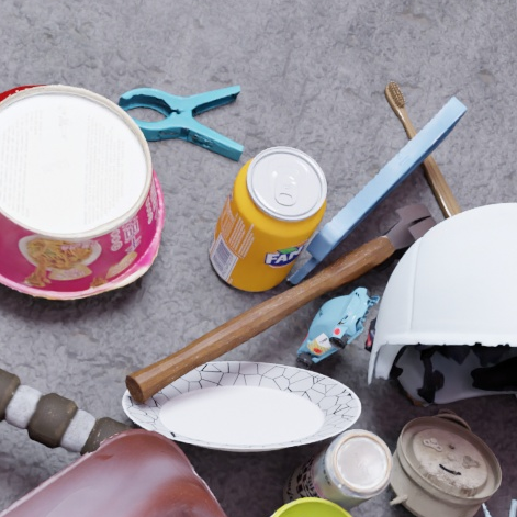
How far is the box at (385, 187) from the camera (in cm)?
93.0
